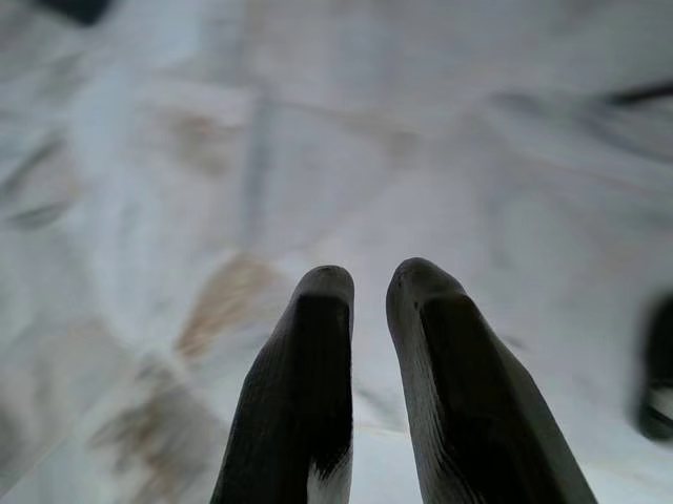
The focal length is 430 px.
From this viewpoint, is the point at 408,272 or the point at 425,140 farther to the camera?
the point at 425,140

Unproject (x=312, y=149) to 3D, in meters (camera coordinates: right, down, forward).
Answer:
(-0.058, -0.212, 0.882)

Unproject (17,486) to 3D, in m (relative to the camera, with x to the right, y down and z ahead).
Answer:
(-0.822, 0.596, 1.086)

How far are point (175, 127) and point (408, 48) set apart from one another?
22.28 inches

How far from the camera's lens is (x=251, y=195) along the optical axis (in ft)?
3.02

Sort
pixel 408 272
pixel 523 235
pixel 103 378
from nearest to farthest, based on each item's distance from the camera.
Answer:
pixel 408 272 → pixel 523 235 → pixel 103 378

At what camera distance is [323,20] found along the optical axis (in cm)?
89.8

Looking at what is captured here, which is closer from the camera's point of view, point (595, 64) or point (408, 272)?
point (408, 272)

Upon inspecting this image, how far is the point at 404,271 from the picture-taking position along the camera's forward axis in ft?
0.33

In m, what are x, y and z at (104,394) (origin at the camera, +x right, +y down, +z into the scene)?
(-0.561, 0.338, 1.010)

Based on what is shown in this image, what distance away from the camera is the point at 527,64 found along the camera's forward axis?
2.779ft

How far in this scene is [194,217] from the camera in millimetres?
967

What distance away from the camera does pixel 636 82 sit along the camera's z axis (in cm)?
84.8

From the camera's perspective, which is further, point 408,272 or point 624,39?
point 624,39

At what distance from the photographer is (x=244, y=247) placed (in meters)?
0.91

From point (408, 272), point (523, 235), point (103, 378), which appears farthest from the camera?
point (103, 378)

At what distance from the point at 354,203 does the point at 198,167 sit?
1.276 ft

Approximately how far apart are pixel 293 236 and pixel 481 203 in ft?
1.23

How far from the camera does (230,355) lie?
89.1cm

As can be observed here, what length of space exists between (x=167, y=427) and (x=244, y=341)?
0.27 m

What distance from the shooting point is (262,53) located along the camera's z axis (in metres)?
0.94

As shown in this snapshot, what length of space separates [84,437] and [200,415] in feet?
1.15

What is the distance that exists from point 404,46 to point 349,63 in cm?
11.4
